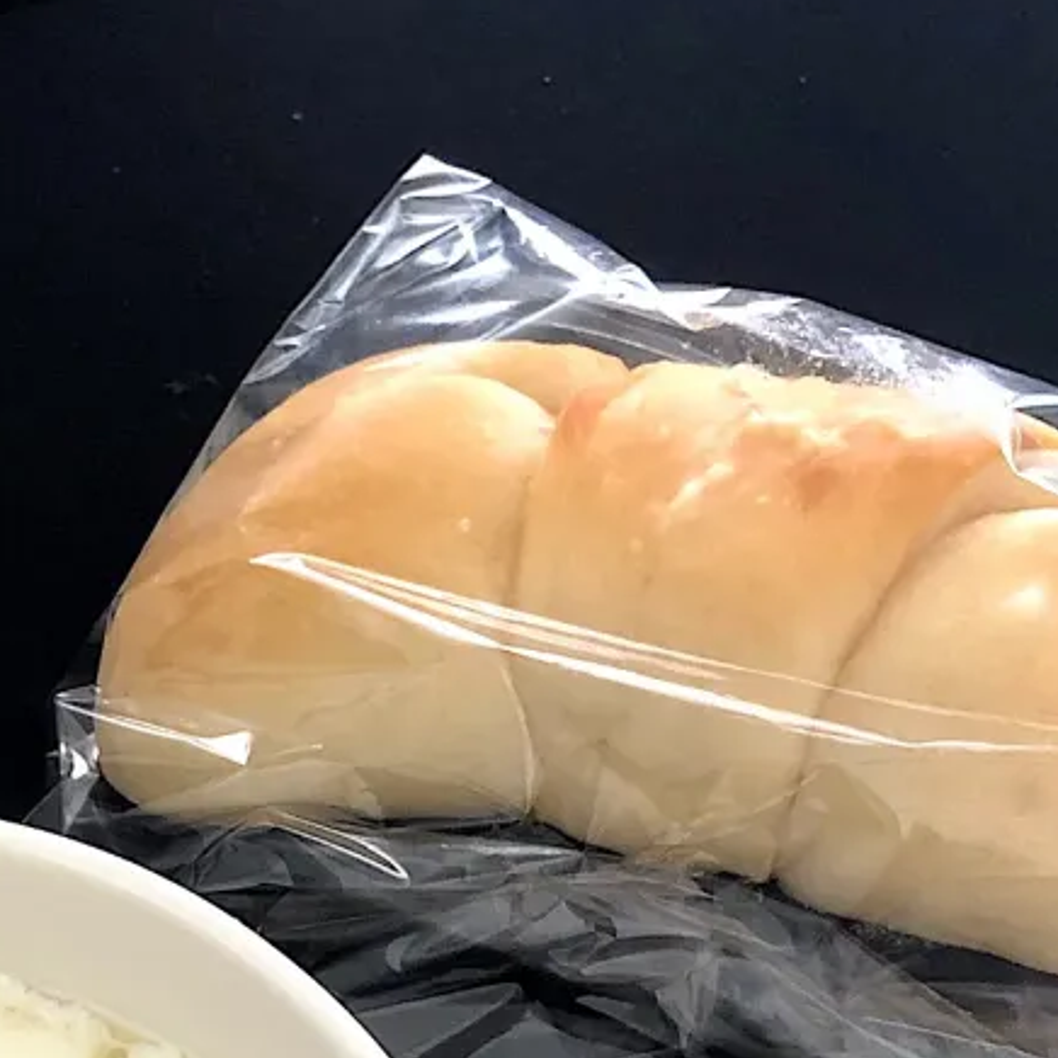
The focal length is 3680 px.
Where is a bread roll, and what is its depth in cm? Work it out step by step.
Position in the image: (719, 588)
Edges: (564, 826), (860, 389)
Apparent size = sqrt((860 - 564)**2 + (826 - 389)**2) = 528 px
Actual size ~ 5.2 cm
Depth = focal length * actual size / apparent size = 3680 * 5.2 / 528 = 36.2 cm
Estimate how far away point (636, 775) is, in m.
0.38
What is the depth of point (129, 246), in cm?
43.5
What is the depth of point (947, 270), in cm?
43.0
